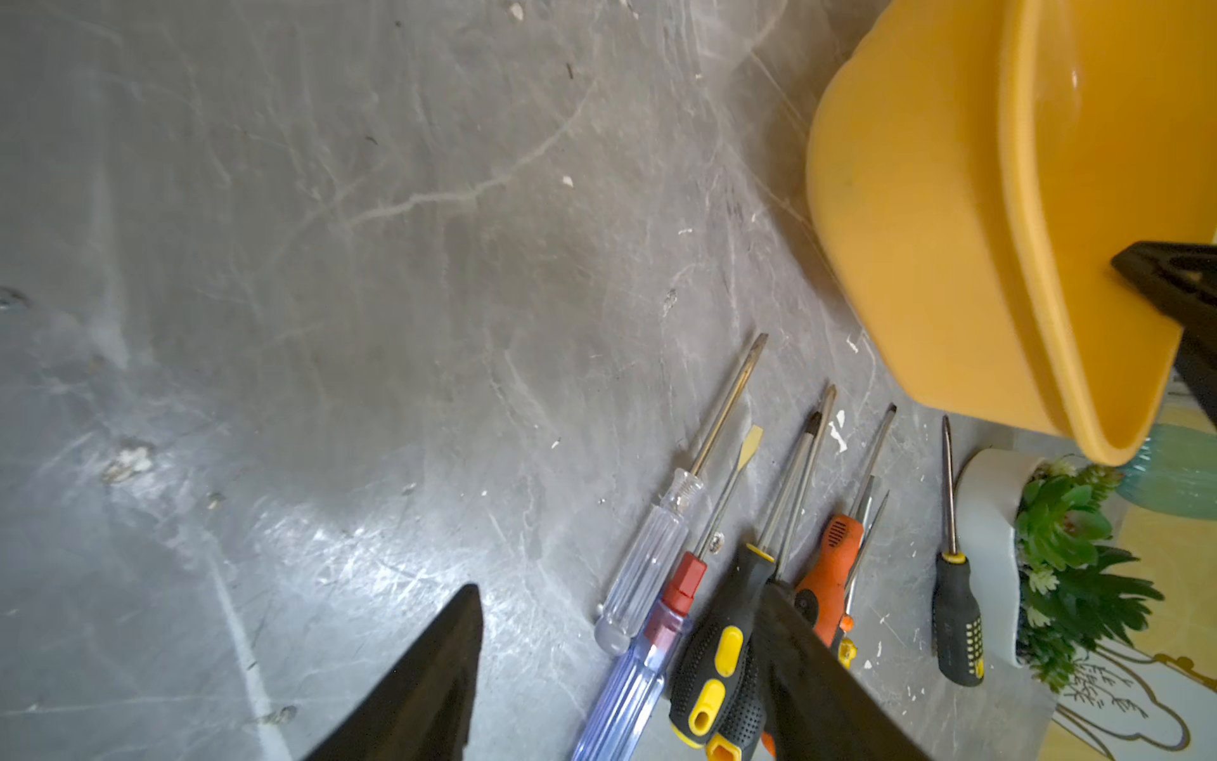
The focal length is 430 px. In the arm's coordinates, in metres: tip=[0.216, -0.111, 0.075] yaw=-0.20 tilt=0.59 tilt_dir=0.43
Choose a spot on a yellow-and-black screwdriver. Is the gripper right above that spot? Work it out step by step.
Yellow-and-black screwdriver: at (957, 611)
Spot straight below the gripper: (519, 490)
Error right in the picture ≈ 0.314 m
Error up in the picture ≈ -0.144 m
Picture right, in the arm's axes = (cos(yaw), sin(yaw)) = (cos(-0.20), sin(-0.20)) = (0.980, -0.199)
Picture up, in the arm's axes = (-sin(yaw), cos(yaw)) = (0.199, 0.980)
Move = error right * picture right + error up * picture up = 0.314 * (0.980, -0.199) + (-0.144) * (0.199, 0.980) = (0.279, -0.204) m
Target = tip + move = (0.216, -0.111) + (0.279, -0.204) = (0.495, -0.315) m
Distance to move = sqrt(0.279^2 + (-0.204)^2) = 0.346 m
Lined up (within 0.02 m)? 0.346 >= 0.02, so no
